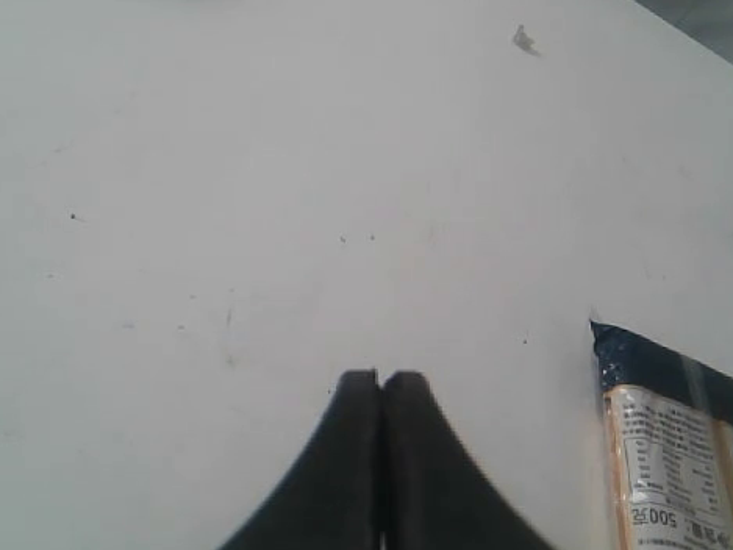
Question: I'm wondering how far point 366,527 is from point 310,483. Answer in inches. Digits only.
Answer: 0.4

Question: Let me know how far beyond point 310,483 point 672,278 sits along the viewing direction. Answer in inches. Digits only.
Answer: 13.1

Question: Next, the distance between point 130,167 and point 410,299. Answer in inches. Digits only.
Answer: 4.8

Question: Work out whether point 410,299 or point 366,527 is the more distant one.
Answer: point 410,299

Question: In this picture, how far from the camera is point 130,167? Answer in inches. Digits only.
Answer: 11.6

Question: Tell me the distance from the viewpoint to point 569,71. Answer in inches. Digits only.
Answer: 20.3

